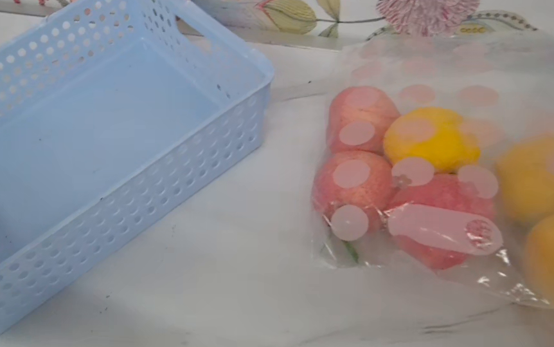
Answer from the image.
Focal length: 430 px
The z-distance from the camera to pixel (402, 126) is 36.8 centimeters.
From the lens, pixel (434, 17) is about 53.6 centimeters away.
The distance from the camera to pixel (123, 126) is 46.1 centimeters.
In camera coordinates, pixel (114, 116) has a depth of 46.9 centimeters.
The range from the camera to pixel (522, 327) is 34.7 centimeters.
